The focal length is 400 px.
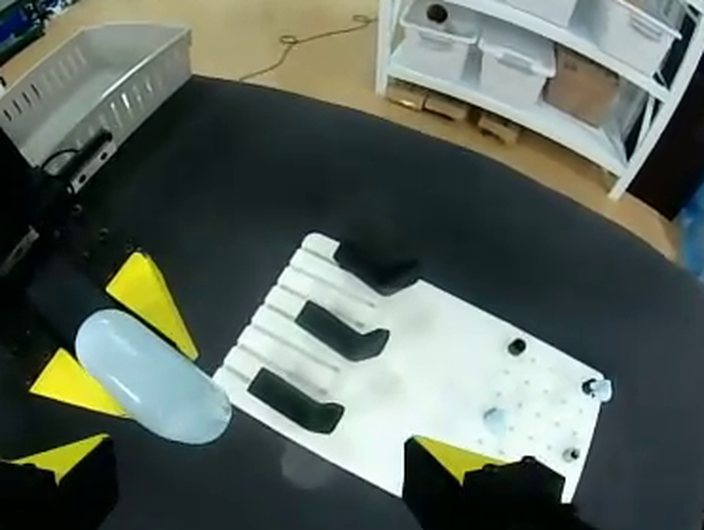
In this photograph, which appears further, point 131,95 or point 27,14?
point 27,14

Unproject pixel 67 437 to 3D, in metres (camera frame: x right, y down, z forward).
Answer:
(-0.223, 0.137, 0.239)

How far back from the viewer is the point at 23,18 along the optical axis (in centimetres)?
208.3

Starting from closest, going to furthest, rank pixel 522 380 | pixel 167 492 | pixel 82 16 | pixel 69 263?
pixel 69 263, pixel 167 492, pixel 522 380, pixel 82 16

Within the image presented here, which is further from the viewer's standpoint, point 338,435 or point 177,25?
point 177,25

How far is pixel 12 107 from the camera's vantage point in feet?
1.28

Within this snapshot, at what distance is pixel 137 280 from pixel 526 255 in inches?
13.25

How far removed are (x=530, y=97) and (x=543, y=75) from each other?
0.13 metres

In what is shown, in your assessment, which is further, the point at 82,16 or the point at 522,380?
the point at 82,16

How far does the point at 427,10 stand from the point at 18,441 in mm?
1567

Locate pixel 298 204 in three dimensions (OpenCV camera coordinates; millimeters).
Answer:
(-48, -57, 370)

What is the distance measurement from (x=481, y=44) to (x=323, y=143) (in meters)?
1.25

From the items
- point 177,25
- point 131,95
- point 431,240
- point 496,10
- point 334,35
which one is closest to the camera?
point 431,240

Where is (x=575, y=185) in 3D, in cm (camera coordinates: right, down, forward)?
(95.7, -34.8, 148.7)

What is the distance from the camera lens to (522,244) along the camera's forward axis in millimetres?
364

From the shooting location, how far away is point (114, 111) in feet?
1.24

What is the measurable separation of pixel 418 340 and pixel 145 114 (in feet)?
1.36

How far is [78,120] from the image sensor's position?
328 mm

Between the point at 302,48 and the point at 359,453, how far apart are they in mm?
2097

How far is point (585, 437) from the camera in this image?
0.27m

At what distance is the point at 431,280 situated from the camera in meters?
0.34

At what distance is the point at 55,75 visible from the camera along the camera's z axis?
1.461 feet

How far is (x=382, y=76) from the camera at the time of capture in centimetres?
161.8
